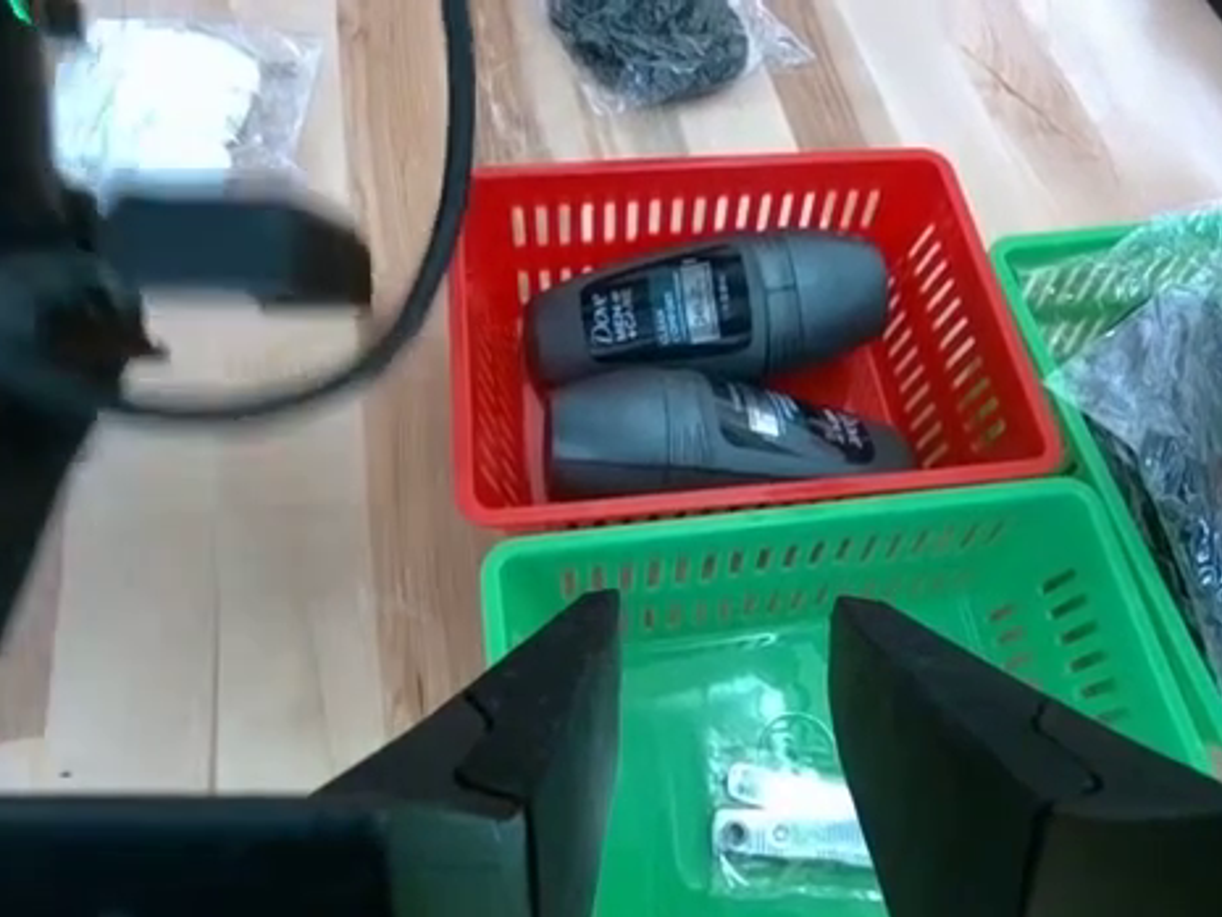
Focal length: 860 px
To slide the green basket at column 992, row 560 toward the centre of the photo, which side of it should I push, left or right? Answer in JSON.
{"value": "right"}
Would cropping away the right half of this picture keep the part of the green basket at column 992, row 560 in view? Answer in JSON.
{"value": "no"}
